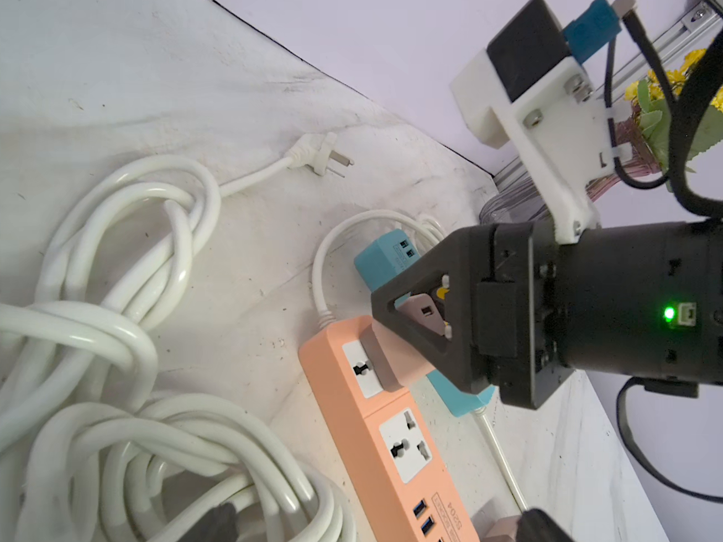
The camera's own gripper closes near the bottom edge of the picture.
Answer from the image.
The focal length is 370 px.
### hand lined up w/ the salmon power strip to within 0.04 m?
No.

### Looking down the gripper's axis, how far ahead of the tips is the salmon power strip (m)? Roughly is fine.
0.10

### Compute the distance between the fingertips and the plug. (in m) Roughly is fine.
0.13

